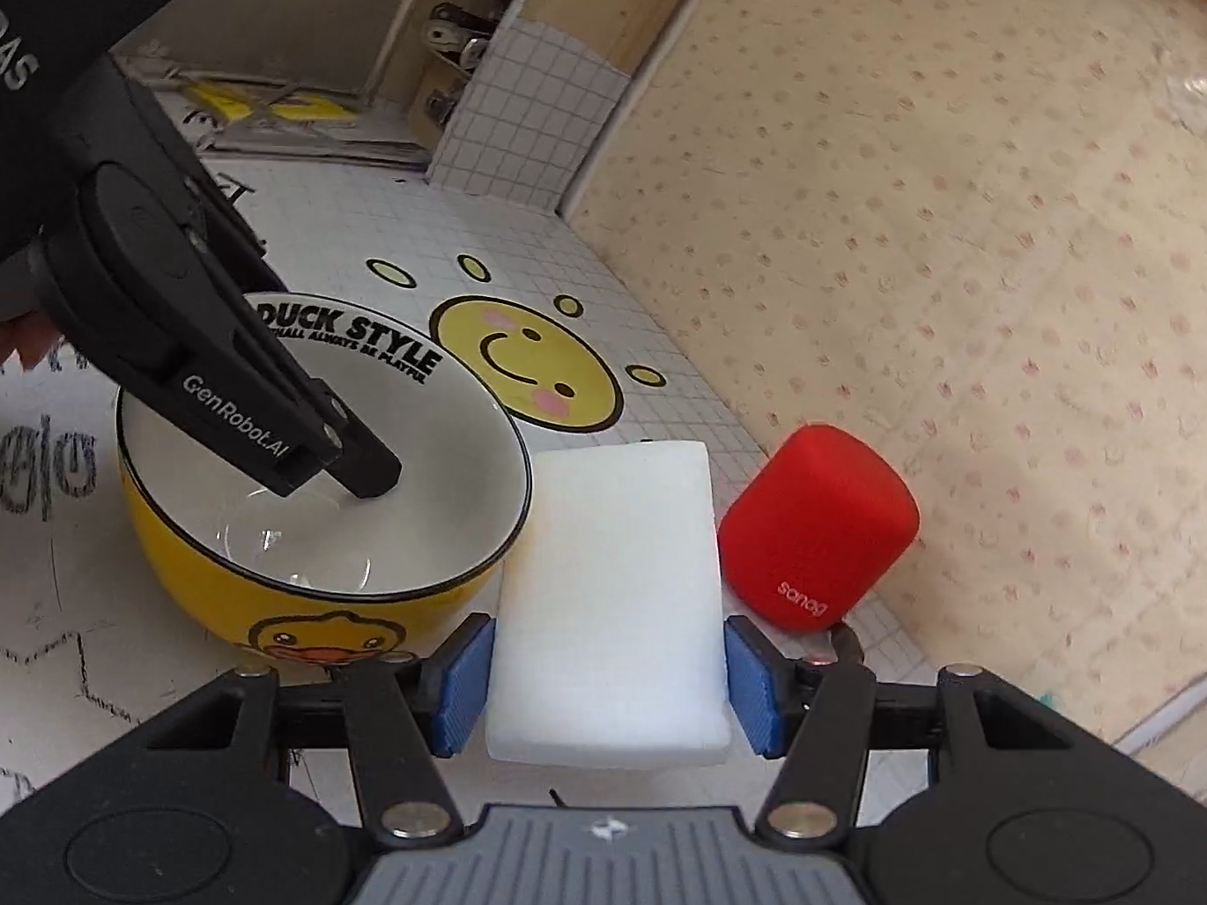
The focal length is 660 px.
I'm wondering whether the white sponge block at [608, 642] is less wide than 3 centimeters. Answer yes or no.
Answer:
no
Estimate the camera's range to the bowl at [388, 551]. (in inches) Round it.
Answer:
8 inches, roughly.
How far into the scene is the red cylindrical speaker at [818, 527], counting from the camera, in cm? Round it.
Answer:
Close to 27 centimeters.
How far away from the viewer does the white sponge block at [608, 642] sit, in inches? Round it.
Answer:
The camera is 5 inches from the white sponge block at [608, 642].
